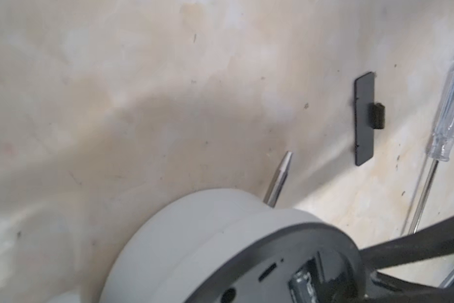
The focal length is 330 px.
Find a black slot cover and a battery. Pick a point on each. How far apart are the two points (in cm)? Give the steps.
Black slot cover: at (365, 120), depth ≈ 19.7 cm
Battery: at (304, 298), depth ≈ 12.0 cm
Gap in the image plane ≈ 8.7 cm
Depth gap = 19.7 - 12.0 = 7.7 cm
Total distance = √(gap in the image plane² + depth gap²) = √(8.7² + 7.7²) = 11.6 cm
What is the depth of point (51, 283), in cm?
12.1
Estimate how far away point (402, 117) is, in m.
0.223
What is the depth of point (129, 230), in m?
0.133
